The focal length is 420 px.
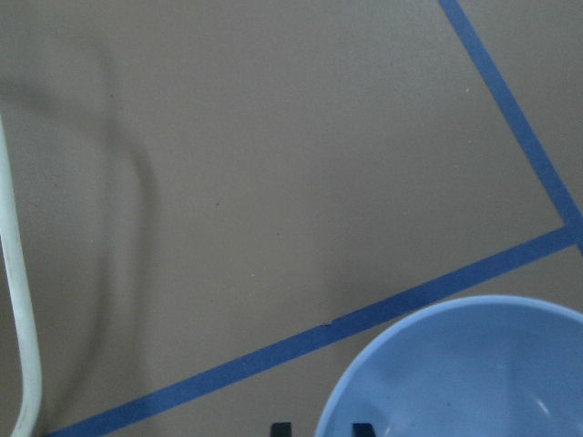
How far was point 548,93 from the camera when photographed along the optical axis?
0.760ft

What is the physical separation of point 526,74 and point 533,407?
17.3 cm

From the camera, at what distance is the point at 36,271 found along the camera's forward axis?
0.22m

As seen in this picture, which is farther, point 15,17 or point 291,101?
point 15,17

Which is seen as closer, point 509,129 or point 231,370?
point 231,370

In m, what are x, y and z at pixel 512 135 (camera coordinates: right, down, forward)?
(0.118, -0.046, 0.226)

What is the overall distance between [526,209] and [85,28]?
0.27 m

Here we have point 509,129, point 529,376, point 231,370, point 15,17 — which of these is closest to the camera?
point 529,376

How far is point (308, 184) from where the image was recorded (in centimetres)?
22.5

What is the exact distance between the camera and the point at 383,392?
0.598 feet

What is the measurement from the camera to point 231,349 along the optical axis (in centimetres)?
20.7

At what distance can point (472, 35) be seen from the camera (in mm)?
242

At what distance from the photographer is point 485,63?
23.7 cm

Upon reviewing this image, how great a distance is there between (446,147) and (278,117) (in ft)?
0.30

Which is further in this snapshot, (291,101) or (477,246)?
(291,101)

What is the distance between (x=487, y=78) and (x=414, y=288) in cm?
12.5

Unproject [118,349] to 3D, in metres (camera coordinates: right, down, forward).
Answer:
(-0.085, 0.064, 0.209)

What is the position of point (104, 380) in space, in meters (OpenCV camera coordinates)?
(-0.091, 0.078, 0.206)

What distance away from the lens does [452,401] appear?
185mm

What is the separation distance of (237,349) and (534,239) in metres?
0.16

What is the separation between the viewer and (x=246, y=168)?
0.23 m

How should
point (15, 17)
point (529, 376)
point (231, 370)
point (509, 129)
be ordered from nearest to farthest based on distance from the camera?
point (529, 376), point (231, 370), point (509, 129), point (15, 17)

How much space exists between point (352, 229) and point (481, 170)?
0.246 ft
